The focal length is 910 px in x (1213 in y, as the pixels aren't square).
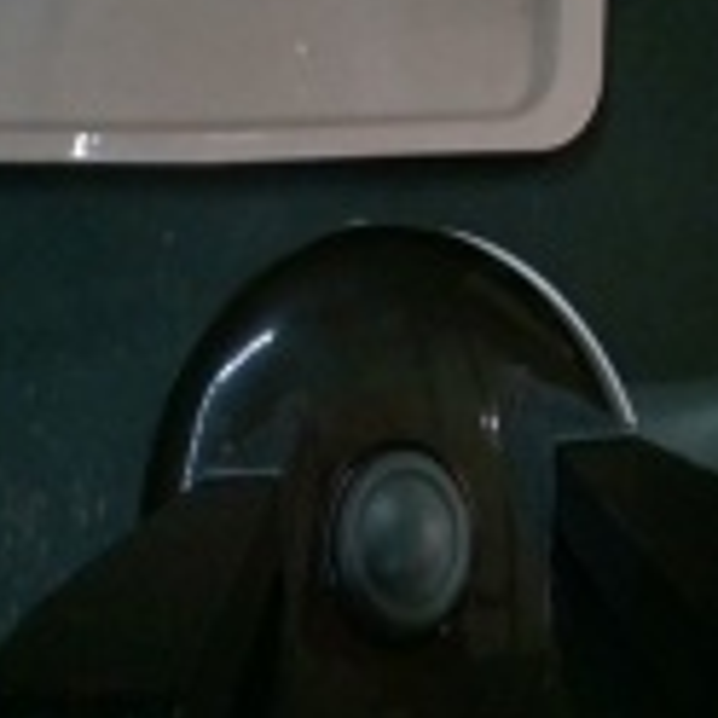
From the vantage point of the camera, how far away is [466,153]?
249mm

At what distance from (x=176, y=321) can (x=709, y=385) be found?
143 millimetres

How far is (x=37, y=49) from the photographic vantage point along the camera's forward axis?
0.262m

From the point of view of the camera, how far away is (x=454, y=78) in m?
0.255

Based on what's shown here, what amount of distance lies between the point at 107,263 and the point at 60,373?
0.026 meters

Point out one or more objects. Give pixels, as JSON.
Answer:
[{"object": "black pan lid", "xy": [402, 338]}]

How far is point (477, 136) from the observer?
0.248 meters

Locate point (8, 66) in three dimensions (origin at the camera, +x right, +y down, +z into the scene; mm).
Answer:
(-101, -64, 262)

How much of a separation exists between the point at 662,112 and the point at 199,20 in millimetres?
135

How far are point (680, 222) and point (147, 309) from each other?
0.148 meters

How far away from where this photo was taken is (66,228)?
256mm

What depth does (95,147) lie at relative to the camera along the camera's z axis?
254 millimetres

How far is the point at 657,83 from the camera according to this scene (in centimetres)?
25.4

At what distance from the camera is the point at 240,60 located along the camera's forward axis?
10.19 inches

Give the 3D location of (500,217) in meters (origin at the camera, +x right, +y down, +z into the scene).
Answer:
(0.040, -0.030, 0.251)
